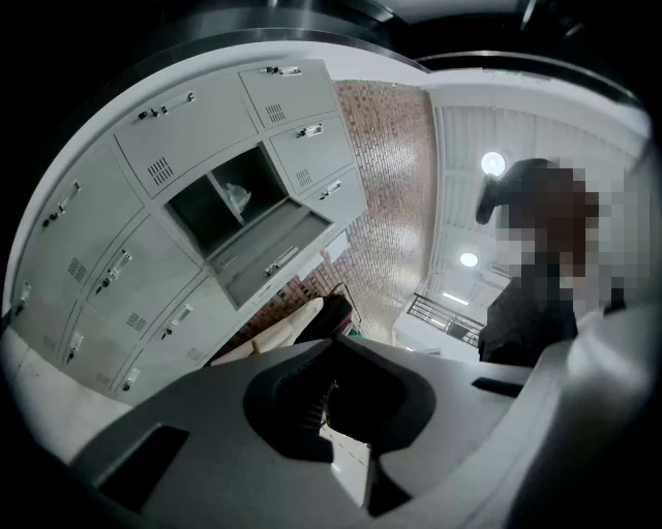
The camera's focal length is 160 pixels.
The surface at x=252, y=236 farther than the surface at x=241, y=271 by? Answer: Depth difference is 7.7 centimetres.
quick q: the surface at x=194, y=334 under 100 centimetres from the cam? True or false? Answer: True.
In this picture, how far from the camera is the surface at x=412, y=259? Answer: Its depth is about 333.7 centimetres.
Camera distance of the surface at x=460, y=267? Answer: I'd estimate 410.3 centimetres.
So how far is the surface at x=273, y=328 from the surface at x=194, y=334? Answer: roughly 60.1 centimetres
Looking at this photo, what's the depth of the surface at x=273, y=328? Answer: Its depth is about 105.7 centimetres.
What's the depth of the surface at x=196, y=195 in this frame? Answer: Its depth is about 63.2 centimetres.
